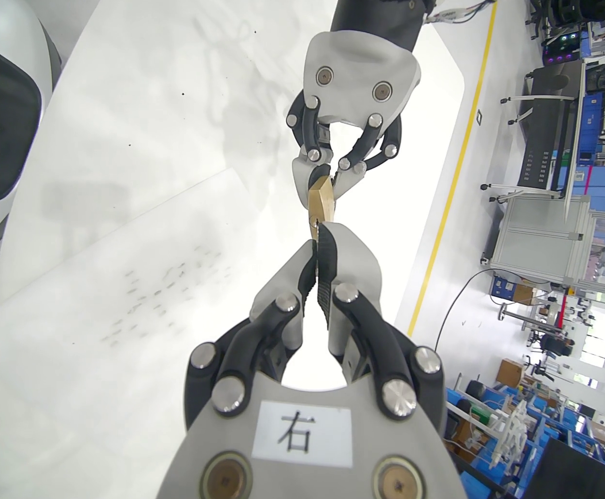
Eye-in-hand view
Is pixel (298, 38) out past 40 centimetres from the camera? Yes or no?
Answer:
No
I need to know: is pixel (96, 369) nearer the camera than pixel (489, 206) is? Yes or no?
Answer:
Yes
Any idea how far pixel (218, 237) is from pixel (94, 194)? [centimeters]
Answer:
Approximately 12.6 centimetres
